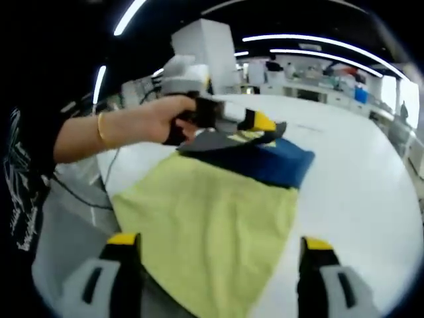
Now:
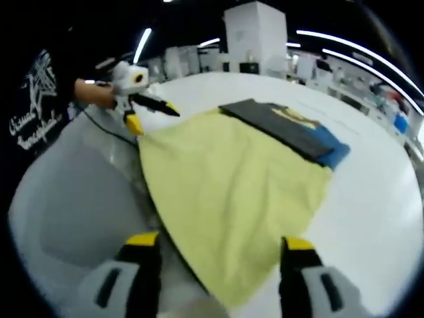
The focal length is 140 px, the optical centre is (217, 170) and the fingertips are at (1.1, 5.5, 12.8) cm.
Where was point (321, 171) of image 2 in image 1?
[287, 193]
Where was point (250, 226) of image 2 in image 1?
[230, 268]
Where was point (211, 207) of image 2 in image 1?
[191, 259]
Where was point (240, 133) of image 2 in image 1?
[201, 174]
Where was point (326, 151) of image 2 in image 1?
[290, 170]
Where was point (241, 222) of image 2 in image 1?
[220, 266]
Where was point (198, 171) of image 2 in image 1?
[171, 227]
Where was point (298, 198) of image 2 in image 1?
[268, 230]
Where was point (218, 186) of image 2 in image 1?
[191, 235]
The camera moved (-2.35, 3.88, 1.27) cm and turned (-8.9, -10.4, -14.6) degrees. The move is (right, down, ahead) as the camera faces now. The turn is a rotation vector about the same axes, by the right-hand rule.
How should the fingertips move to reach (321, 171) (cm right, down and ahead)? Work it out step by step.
Match in image 1: (287, 193)
Lens distortion: too large to triangulate
Depth by eye ~ 17.5 cm
Right of the camera ~ 16.3 cm
Down from the camera ~ 0.1 cm
From the fingertips = (right, down, depth) - fingertips = (16.3, 0.1, 17.5) - (1.1, 5.5, 12.8) = (15.2, -5.4, 4.7) cm
Between the fingers? no
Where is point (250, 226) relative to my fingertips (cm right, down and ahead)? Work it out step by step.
Match in image 1: (230, 268)
Lens distortion: too large to triangulate
Depth by eye ~ 14.0 cm
Right of the camera ~ 3.6 cm
Down from the camera ~ 6.2 cm
From the fingertips = (right, down, depth) - fingertips = (3.6, 6.2, 14.0) - (1.1, 5.5, 12.8) = (2.5, 0.7, 1.2) cm
Between the fingers? maybe
